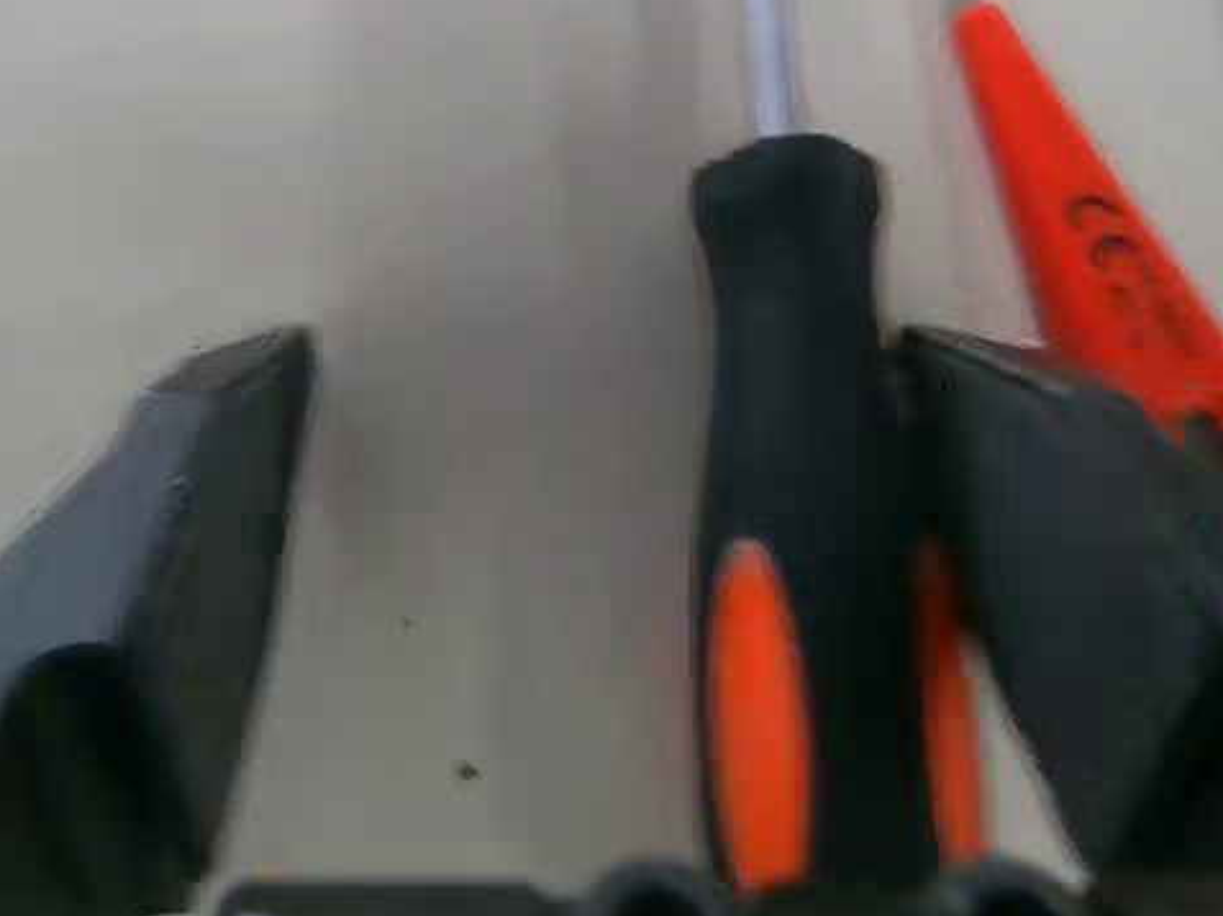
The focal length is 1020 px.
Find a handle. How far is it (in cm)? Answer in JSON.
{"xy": [801, 514], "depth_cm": 8.7}
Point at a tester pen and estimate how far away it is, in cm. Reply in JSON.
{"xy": [1103, 270], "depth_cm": 10.8}
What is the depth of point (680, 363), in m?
0.11
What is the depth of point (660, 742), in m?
0.10
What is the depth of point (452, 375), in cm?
10.5
